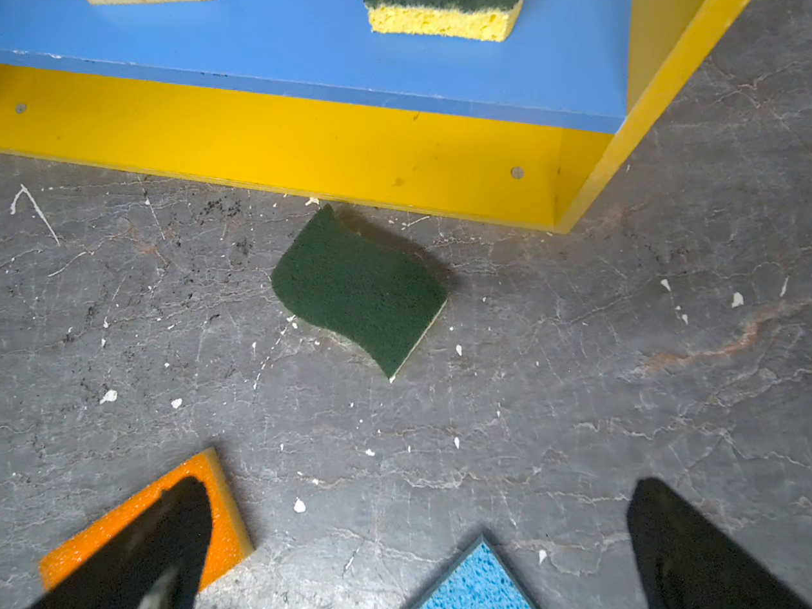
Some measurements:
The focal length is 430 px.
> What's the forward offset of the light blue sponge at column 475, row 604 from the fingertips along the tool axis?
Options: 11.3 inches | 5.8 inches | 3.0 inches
3.0 inches
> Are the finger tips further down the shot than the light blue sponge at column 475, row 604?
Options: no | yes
no
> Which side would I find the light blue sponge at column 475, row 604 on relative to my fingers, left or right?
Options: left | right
right
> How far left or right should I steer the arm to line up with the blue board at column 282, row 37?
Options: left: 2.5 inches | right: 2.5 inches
left: 2.5 inches
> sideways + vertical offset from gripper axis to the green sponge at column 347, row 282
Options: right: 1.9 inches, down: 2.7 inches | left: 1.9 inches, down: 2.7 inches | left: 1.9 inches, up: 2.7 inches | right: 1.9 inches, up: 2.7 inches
left: 1.9 inches, down: 2.7 inches
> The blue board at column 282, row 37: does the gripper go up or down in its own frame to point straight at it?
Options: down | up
up
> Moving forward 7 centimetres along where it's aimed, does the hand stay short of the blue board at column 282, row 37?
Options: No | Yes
Yes
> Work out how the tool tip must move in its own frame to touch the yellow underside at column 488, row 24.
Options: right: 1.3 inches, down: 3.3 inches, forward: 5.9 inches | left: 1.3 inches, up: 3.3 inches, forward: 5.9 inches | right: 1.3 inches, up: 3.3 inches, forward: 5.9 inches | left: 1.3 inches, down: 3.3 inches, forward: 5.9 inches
right: 1.3 inches, up: 3.3 inches, forward: 5.9 inches
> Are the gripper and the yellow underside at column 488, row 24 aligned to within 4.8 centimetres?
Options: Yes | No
No
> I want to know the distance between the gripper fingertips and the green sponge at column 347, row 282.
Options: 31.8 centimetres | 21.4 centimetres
21.4 centimetres
